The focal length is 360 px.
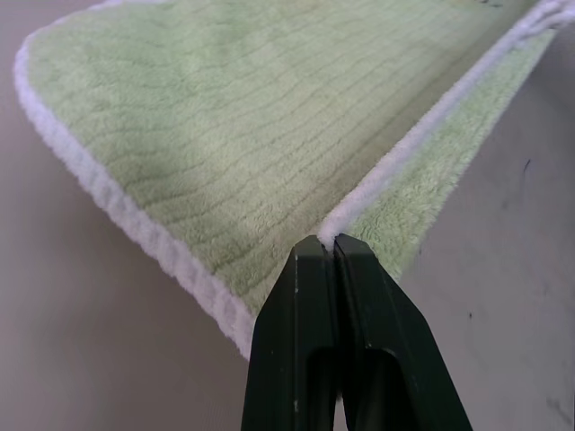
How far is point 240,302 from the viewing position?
9.7 cm

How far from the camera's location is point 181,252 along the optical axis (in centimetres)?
10.5

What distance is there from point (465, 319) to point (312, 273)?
0.139 meters

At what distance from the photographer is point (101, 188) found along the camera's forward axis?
0.113 meters

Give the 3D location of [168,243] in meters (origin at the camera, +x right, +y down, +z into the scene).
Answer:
(-0.037, 0.008, 0.106)

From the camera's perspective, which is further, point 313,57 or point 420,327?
point 313,57

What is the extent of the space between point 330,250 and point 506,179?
203mm

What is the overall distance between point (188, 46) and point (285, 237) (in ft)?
0.302

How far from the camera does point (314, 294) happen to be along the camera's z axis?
0.068 m

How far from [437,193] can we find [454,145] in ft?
0.080

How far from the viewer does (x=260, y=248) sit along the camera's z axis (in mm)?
109

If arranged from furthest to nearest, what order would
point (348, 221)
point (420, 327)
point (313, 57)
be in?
point (313, 57)
point (348, 221)
point (420, 327)

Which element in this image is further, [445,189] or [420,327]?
[445,189]

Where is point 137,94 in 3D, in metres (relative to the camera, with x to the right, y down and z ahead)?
(-0.056, -0.045, 0.127)

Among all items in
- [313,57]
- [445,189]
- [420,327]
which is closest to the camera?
[420,327]

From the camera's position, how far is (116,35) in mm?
132

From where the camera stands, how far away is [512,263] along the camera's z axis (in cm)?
20.5

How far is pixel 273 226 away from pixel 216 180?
0.026m

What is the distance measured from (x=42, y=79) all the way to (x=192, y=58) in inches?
2.14

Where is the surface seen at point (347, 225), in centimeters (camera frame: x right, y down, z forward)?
(1.6, 0.2, 9.7)

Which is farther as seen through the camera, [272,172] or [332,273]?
[272,172]

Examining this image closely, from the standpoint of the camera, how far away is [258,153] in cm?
13.2

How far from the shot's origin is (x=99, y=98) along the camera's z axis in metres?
0.121
